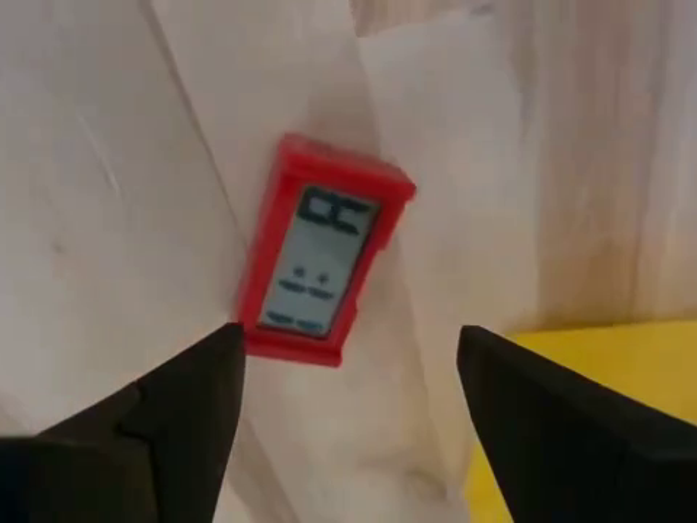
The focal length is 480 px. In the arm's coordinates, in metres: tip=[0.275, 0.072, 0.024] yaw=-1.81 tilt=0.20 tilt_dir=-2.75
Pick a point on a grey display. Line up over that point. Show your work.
Grey display: at (334, 217)
Spot straight below the gripper: (333, 278)
Error right in the picture ≈ -0.001 m
Error up in the picture ≈ 0.019 m
Picture right, in the arm's axes = (cos(yaw), sin(yaw)) = (cos(-1.81), sin(-1.81)) = (-0.237, -0.972)
Picture up, in the arm's axes = (-sin(yaw), cos(yaw)) = (0.972, -0.237)
Move = error right · picture right + error up · picture up = -0.001 · (-0.237, -0.972) + 0.019 · (0.972, -0.237) = (0.019, -0.004) m
Goal = tip + move = (0.275, 0.072) + (0.019, -0.004) = (0.294, 0.068) m
Length of the move = √(0.019² + (-0.004)²) = 0.019 m
Lined up already (within 0.02 m)? 0.019 < 0.02, so yes
